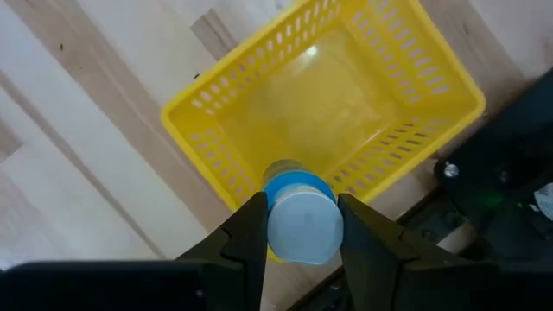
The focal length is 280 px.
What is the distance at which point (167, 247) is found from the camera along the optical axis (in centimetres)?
21.8

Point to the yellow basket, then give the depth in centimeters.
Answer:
(328, 95), 21.1 centimeters

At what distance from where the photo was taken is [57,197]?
212 mm

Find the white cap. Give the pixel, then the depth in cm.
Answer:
(301, 226), 9.2 cm

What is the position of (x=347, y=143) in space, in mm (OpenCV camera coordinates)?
(55, -10, 215)

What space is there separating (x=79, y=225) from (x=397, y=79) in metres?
0.261

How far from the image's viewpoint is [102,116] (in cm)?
20.9

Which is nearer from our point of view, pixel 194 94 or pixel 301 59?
pixel 194 94

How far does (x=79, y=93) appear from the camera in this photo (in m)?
0.207

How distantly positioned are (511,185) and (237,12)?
0.752ft

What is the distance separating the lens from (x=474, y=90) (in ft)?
0.513

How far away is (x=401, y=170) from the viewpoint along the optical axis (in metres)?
0.158

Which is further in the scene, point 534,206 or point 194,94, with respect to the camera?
point 534,206

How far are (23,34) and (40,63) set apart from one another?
22 millimetres

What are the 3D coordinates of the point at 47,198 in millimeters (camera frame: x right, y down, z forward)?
(-174, 32, 212)

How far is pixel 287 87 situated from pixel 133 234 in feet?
0.536

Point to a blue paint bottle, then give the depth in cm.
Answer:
[297, 187], 9.9 cm

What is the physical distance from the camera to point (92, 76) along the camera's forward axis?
0.677 feet

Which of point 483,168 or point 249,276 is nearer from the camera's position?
point 249,276

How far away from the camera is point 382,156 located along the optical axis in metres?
0.185
